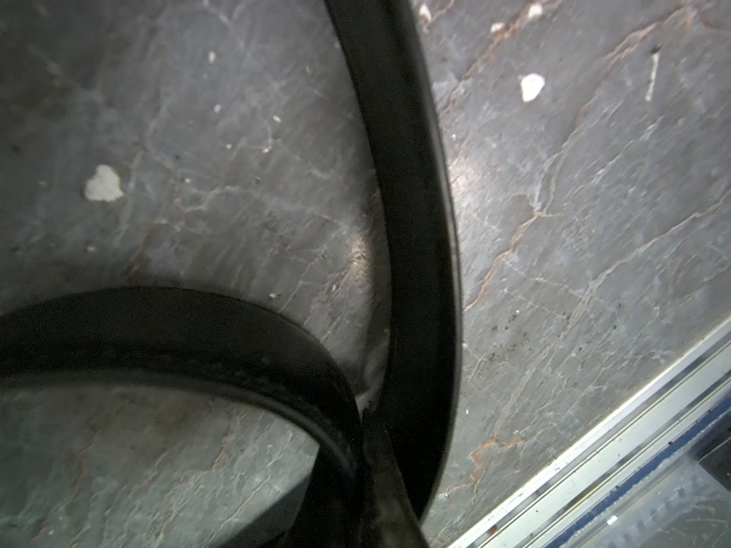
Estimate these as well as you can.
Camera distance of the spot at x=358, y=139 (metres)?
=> 0.078 metres
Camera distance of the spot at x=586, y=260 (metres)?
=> 0.116 metres
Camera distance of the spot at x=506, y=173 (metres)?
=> 0.094 metres
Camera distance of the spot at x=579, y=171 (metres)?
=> 0.102 metres
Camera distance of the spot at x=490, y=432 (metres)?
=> 0.134 metres
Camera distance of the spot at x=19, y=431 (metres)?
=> 0.078 metres
